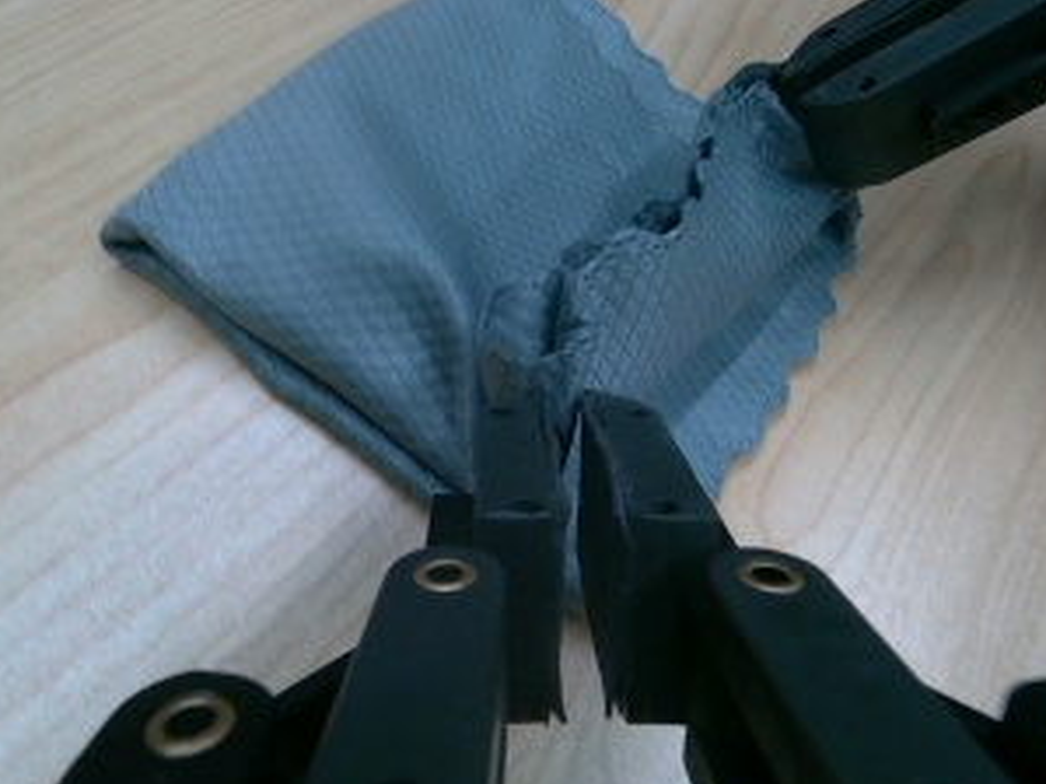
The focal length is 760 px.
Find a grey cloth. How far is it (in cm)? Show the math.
Pixel: (474, 218)
Edges: (317, 58), (758, 435)
Apparent size = √((758 − 317)² + (435 − 58)²) = 580 px
Actual size ≈ 10.6 cm
Depth = focal length × actual size ÷ apparent size = 760 × 10.6 ÷ 580 = 13.9 cm
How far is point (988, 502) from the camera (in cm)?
14.5
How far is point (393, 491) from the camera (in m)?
0.12
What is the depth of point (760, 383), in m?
0.14
